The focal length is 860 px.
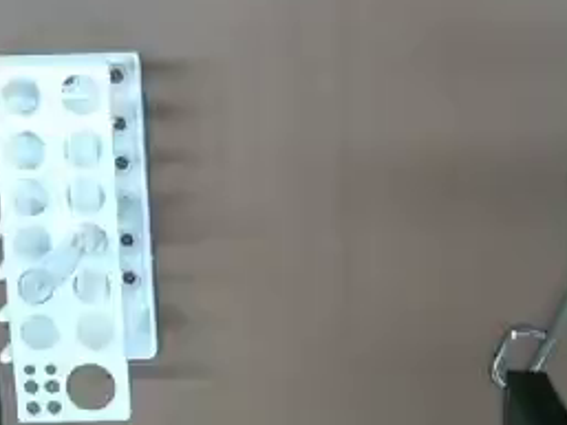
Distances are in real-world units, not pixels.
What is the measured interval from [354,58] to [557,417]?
47.7cm

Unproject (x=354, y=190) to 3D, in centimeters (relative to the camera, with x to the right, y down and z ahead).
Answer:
(5.0, -1.6, 60.5)

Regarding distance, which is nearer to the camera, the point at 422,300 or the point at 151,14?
the point at 151,14

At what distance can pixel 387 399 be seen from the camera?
0.64m

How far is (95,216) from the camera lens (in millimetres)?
516

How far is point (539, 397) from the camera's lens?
12.8 cm

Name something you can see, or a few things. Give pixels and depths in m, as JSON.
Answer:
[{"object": "white test tube rack", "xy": [69, 236], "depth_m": 0.519}]

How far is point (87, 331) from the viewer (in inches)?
21.01

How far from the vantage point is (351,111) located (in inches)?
23.24

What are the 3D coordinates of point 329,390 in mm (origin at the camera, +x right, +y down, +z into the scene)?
(34, 128, 644)

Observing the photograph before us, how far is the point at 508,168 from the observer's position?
1.959 feet

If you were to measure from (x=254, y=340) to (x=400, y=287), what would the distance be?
0.367 ft

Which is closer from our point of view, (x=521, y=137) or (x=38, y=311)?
(x=38, y=311)

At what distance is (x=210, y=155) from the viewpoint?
23.68 inches

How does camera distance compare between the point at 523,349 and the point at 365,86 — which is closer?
the point at 365,86

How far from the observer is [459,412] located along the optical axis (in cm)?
64.5

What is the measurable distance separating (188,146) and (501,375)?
0.28 m

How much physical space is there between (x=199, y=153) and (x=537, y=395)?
0.49 m
